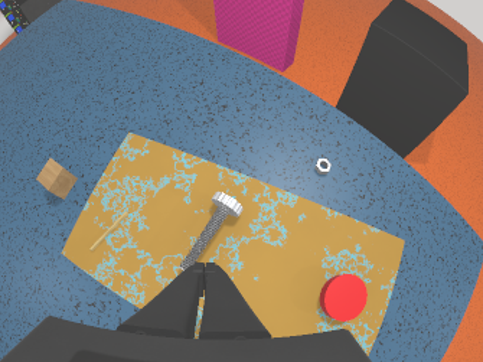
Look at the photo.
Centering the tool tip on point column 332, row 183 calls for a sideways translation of 16.4 centimeters to the right.
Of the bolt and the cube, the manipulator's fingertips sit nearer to the bolt.
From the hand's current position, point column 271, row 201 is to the right.
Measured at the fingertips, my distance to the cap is 18.6 centimeters.
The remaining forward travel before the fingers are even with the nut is 16.9 centimeters.
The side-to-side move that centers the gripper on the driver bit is 14.1 centimeters to the left.
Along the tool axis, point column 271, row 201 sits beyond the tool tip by 15.4 centimeters.
